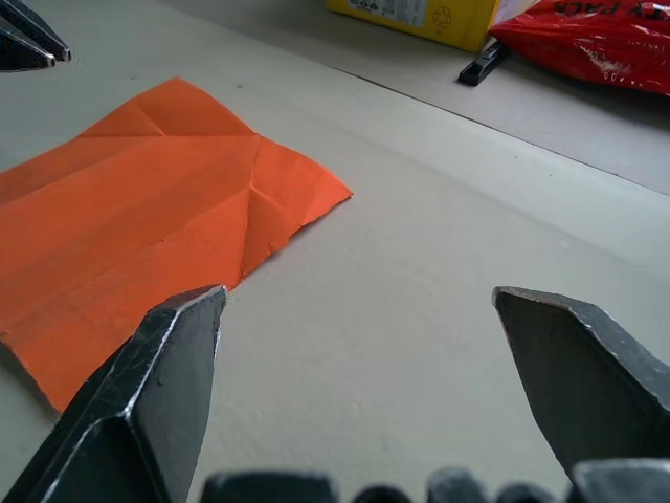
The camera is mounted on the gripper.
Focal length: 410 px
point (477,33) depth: 28.7 centimetres.
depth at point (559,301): 7.9 centimetres.
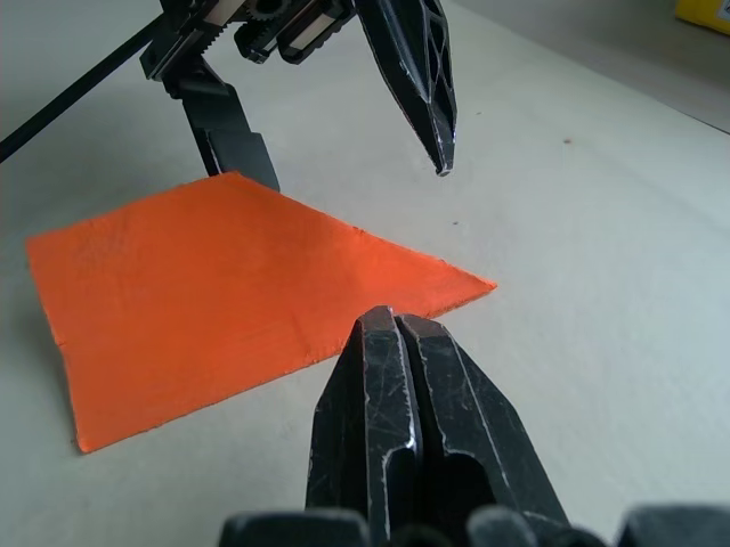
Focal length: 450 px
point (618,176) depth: 19.9 centimetres.
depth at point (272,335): 14.8 centimetres.
